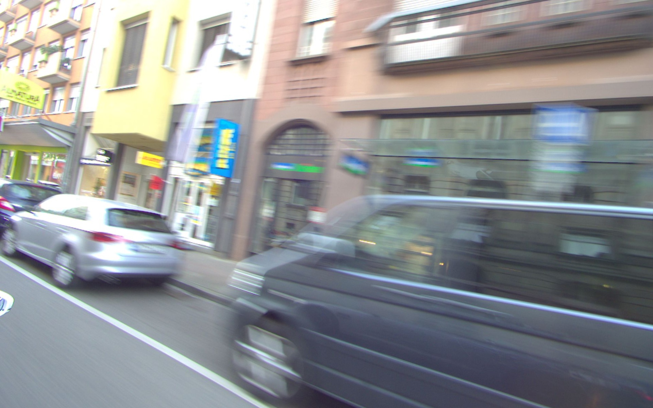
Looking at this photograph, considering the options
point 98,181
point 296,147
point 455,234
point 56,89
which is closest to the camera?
point 455,234

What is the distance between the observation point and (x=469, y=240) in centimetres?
236

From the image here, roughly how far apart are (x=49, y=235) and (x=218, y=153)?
193 inches

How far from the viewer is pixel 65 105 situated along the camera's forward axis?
17.5 m

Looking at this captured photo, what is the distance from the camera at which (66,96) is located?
17497 mm

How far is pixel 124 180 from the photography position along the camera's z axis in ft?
48.3

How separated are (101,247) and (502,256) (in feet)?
17.7

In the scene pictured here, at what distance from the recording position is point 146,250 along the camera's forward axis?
17.9ft

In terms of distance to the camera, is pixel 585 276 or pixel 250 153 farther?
pixel 250 153

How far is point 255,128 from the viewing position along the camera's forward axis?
33.1 feet

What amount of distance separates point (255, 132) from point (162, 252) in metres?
5.39

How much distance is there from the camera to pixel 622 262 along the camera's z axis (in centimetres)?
187

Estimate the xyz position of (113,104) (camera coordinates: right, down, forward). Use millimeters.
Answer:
(-8181, -3991, 12777)

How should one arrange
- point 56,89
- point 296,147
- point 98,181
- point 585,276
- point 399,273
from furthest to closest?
point 56,89 > point 98,181 > point 296,147 > point 399,273 > point 585,276

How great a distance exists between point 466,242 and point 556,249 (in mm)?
518

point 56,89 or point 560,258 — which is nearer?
point 560,258

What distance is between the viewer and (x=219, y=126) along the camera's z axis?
388 inches

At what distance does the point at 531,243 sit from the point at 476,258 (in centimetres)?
35

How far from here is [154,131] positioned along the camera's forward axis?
12.1m

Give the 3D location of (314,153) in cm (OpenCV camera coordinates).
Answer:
(-41, -169, 984)

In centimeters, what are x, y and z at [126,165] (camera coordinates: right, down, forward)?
(-883, -199, 1469)

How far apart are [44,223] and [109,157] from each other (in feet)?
31.7
